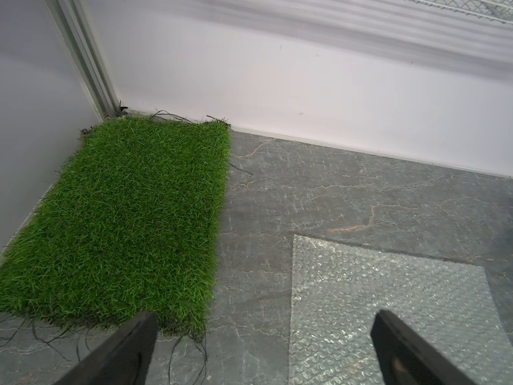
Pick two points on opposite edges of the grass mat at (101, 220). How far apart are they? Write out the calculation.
Actual span ≈ 31.3 cm
Edge pixels: (88, 327), (115, 118)
Span in pixels = √((115 - 88)² + (327 - 118)²) = 211 px
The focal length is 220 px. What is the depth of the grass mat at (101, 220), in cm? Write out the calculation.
Depth = focal length · actual span / span in pixels = 220 · 31.3 / 211 = 32.6 cm
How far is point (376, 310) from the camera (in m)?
0.307
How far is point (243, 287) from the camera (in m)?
0.300
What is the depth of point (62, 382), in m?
0.063
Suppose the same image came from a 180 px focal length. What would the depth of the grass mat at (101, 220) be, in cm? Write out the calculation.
Depth = focal length · actual span / span in pixels = 180 · 31.3 / 211 = 26.7 cm
